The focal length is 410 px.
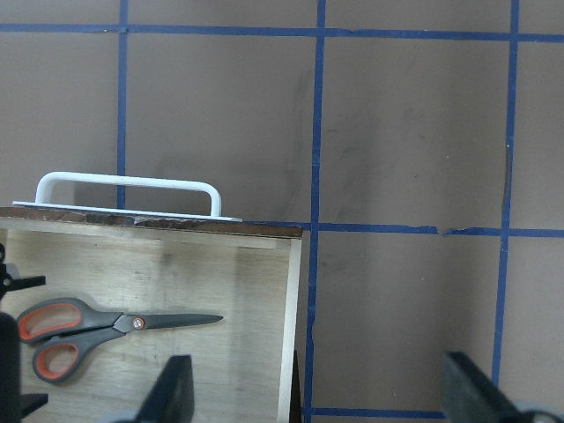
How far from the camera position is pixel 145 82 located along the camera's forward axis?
0.507 m

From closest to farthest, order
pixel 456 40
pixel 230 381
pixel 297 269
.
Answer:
pixel 297 269 < pixel 230 381 < pixel 456 40

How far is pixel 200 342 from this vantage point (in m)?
0.400

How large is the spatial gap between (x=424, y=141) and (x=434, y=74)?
83 millimetres

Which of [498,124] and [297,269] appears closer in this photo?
[297,269]

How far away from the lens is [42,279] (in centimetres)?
38.7

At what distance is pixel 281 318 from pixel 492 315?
0.295m

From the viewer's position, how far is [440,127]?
50.8 centimetres

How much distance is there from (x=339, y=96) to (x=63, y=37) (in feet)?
1.156

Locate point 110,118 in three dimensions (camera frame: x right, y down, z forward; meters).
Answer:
(-0.221, -0.113, 0.510)

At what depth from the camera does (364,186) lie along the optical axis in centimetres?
51.3

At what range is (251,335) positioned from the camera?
40.1 cm

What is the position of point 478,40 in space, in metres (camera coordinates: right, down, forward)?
(0.236, -0.208, 0.502)

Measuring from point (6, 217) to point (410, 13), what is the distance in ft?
1.595

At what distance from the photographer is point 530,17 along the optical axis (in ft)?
1.638

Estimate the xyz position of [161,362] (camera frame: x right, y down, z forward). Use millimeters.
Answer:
(-123, 151, 399)

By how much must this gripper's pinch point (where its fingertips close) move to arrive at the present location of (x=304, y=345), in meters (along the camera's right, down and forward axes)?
(0.012, 0.115, 0.365)

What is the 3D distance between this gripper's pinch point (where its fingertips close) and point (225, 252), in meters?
0.256

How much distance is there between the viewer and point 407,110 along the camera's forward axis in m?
0.507

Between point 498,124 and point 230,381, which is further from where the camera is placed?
point 498,124

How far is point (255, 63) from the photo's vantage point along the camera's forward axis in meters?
0.505

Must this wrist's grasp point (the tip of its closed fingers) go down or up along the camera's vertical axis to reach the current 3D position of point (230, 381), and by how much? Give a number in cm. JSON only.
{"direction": "down", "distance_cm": 10.9}

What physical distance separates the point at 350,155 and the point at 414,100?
10.5 centimetres

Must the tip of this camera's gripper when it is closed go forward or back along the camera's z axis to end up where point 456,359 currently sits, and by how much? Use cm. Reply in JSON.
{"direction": "back", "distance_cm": 2.5}

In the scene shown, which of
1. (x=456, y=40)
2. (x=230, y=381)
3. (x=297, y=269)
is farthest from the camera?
(x=456, y=40)

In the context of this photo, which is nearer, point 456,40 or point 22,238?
point 22,238

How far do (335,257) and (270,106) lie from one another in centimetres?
20.8
